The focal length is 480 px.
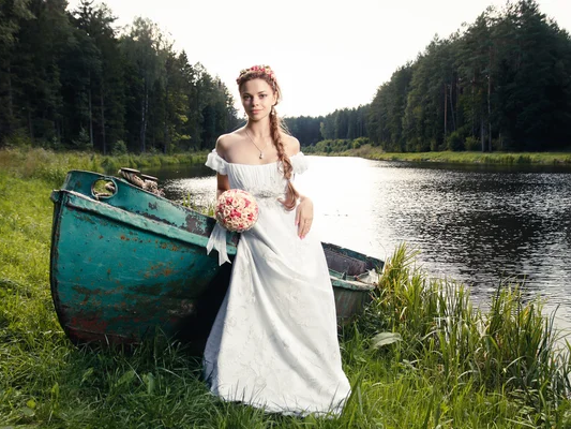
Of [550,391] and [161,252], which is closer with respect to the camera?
[161,252]

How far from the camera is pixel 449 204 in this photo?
16.3 meters

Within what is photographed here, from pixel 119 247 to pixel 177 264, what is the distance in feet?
1.19

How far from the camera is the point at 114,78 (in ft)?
125

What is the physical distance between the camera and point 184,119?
160ft

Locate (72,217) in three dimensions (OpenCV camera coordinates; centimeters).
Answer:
(-109, 1, 245)

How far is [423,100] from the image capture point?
60.1 meters

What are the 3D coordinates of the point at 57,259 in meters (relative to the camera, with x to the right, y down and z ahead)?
(-1.19, 0.23, 2.50)

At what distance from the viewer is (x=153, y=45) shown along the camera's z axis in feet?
137

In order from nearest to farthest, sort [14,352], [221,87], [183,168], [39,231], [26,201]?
[14,352] → [39,231] → [26,201] → [183,168] → [221,87]

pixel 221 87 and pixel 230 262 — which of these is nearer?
pixel 230 262

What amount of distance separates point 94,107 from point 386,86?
52723mm

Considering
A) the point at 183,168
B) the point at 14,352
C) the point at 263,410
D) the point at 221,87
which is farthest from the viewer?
the point at 221,87

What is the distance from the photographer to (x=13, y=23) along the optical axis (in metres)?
20.7

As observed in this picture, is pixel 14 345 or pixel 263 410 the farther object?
pixel 14 345

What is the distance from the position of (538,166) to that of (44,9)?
34582mm

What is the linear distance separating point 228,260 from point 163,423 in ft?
3.10

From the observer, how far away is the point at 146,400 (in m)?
2.54

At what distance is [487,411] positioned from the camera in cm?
321

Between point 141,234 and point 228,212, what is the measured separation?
0.49 m

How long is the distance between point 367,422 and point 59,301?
1.81 meters

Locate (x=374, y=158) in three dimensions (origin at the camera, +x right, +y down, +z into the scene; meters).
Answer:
(12.91, -8.17, 69.49)

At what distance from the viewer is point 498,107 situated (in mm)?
42769
